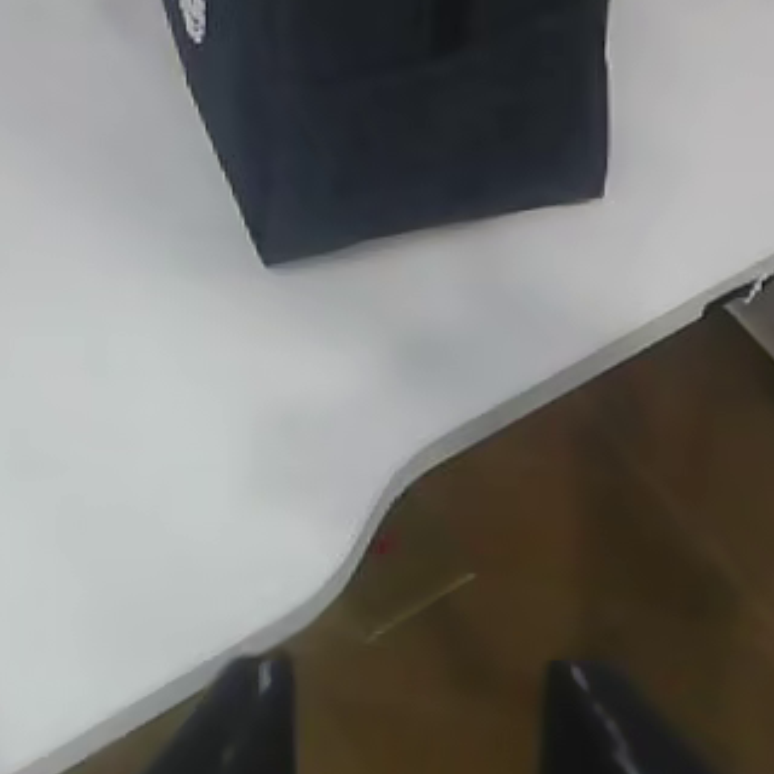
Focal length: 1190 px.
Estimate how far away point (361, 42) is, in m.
0.316
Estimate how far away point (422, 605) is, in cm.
110.0
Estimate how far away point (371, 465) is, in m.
0.364
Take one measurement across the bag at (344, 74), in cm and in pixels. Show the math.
Actual size ≈ 13.4 cm
Opposite edges: (187, 74), (605, 74)
Size in the image = 605 - 187 = 418 px
